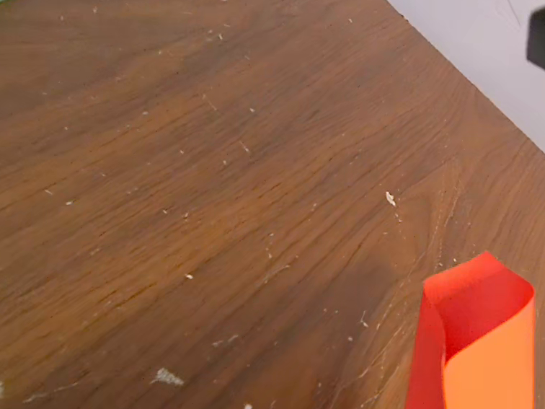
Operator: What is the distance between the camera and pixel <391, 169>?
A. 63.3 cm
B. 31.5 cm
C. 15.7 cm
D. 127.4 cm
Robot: B
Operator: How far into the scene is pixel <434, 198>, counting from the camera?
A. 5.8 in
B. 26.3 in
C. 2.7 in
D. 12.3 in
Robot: D
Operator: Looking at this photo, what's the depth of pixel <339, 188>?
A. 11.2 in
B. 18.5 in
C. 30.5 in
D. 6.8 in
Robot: A
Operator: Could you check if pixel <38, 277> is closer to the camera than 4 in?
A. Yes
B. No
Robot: B
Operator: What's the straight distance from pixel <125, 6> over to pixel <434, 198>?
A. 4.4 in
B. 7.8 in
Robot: B
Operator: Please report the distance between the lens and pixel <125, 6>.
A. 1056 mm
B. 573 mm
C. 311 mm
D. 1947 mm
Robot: C
